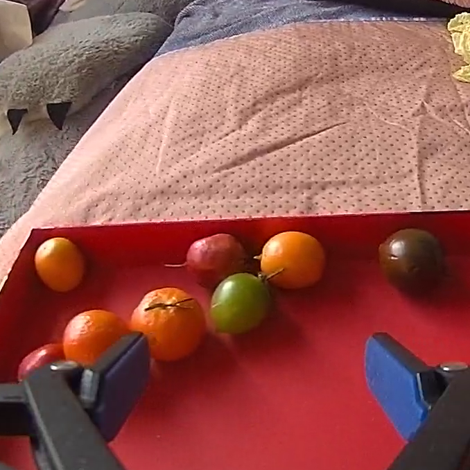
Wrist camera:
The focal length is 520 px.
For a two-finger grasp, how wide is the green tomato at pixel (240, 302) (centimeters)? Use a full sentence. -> The real-world width of the green tomato at pixel (240, 302) is close to 3.1 centimeters.
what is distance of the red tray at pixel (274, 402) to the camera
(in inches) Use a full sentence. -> From where the picture was taken, the red tray at pixel (274, 402) is about 9.6 inches away.
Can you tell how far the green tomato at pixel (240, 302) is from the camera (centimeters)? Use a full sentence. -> The green tomato at pixel (240, 302) is at a depth of 26.4 centimeters.
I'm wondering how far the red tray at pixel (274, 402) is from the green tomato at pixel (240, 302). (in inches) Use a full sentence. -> The green tomato at pixel (240, 302) and the red tray at pixel (274, 402) are 2.2 inches apart.
